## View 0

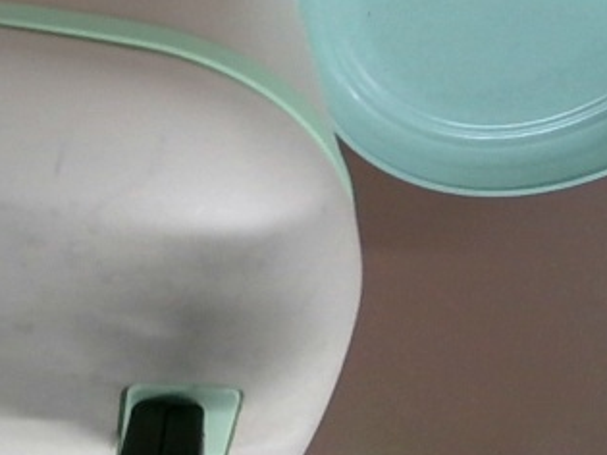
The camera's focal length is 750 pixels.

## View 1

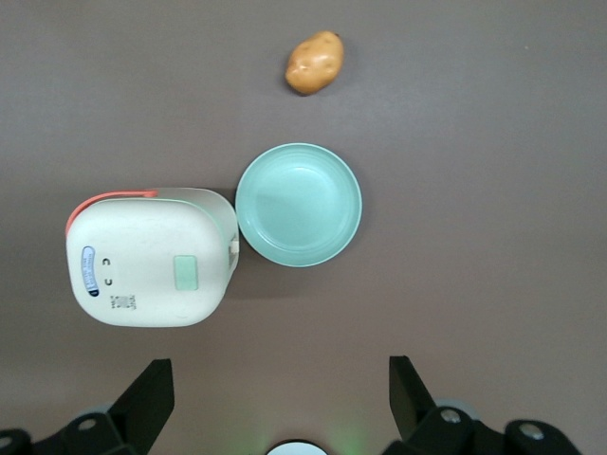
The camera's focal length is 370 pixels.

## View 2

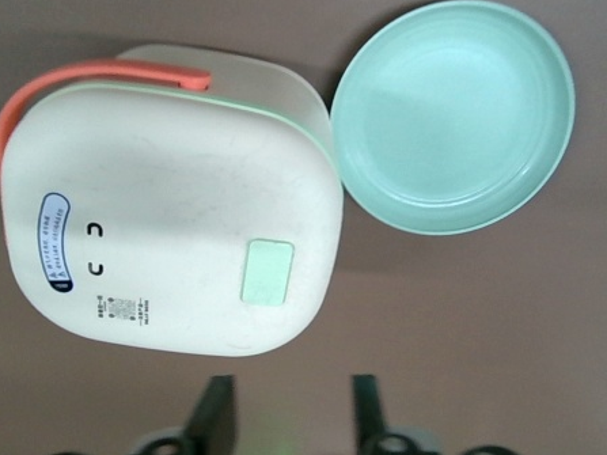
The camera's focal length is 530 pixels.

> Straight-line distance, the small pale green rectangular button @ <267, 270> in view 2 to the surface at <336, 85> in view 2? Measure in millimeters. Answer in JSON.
{"answer_mm": 196}
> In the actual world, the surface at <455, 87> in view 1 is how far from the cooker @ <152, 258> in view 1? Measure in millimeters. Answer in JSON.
{"answer_mm": 500}
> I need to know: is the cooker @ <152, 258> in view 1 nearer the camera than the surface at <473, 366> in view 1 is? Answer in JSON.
{"answer": true}
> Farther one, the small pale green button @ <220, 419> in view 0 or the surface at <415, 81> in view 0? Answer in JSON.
{"answer": "surface at <415, 81> in view 0"}
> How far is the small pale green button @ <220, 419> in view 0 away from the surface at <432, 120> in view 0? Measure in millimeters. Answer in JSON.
{"answer_mm": 204}
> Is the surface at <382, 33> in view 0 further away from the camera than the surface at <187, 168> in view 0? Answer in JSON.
{"answer": true}
